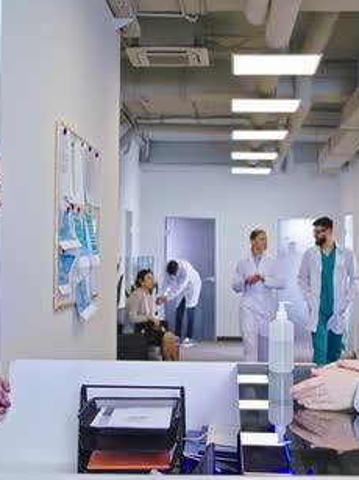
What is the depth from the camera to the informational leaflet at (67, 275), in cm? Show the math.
Opposite edges: (67, 253), (64, 298)
True size parallel to the image plane ≈ 19.5 cm
Apparent size = √((67 − 64)² + (298 − 253)²) = 45 px
Focal length ≈ 610 px
Depth = focal length × true size ÷ apparent size = 610 × 19.5 ÷ 45 = 264.3 cm
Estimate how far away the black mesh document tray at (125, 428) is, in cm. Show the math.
Opposite edges: (77, 428), (185, 428)
True size parallel to the image plane ≈ 24.8 cm
Apparent size = 185 − 77 = 108 px
Depth = focal length × true size ÷ apparent size = 610 × 24.8 ÷ 108 = 140.1 cm
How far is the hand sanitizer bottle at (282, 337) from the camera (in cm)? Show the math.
Opposite edges: (282, 302), (280, 373)
True size parallel to the image plane ≈ 18.4 cm
Apparent size = √((282 − 280)² + (373 − 302)²) = 71 px
Depth = focal length × true size ÷ apparent size = 610 × 18.4 ÷ 71 = 158.1 cm
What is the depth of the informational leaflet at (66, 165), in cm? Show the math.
Opposite edges: (64, 124), (64, 197)
True size parallel to the image plane ≈ 31.9 cm
Apparent size = 197 − 124 = 73 px
Depth = focal length × true size ÷ apparent size = 610 × 31.9 ÷ 73 = 266.6 cm
